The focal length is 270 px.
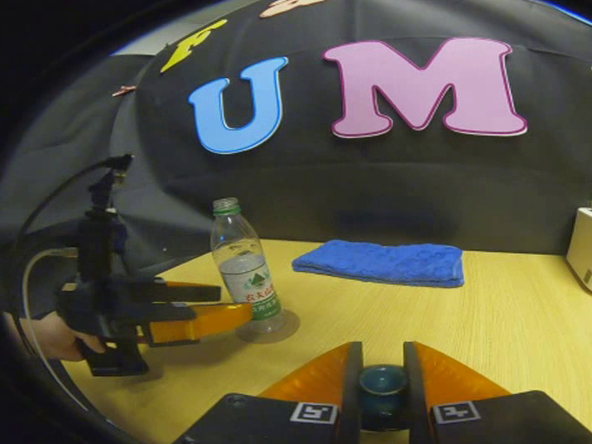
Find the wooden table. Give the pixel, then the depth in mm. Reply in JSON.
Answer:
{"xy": [512, 335], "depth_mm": 219}

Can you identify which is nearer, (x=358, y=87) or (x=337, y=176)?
(x=358, y=87)

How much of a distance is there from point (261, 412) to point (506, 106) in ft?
1.842

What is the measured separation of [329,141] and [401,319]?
1.405 ft

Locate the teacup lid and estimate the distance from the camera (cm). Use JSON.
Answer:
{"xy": [382, 388], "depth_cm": 8.8}

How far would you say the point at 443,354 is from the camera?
99mm

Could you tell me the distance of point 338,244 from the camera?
0.606 m

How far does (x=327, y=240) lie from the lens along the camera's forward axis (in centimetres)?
67.9

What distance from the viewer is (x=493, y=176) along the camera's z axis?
0.403 m

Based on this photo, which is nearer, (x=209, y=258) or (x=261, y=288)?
(x=261, y=288)

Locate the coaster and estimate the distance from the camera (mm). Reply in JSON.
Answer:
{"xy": [280, 327], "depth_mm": 349}

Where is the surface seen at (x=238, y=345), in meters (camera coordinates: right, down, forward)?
(-0.091, 0.182, 0.322)

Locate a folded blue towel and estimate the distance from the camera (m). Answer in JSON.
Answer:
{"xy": [380, 263], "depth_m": 0.476}

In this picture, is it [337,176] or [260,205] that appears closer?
[337,176]

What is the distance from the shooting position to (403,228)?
556mm

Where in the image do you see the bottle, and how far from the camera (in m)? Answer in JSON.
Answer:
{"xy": [246, 267], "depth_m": 0.304}

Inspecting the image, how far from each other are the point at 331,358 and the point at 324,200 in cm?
53.2

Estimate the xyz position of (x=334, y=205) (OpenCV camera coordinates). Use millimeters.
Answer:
(90, -43, 619)

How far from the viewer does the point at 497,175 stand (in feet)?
1.304

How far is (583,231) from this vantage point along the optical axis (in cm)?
28.0

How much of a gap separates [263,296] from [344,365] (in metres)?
0.226

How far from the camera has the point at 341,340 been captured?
0.993 ft
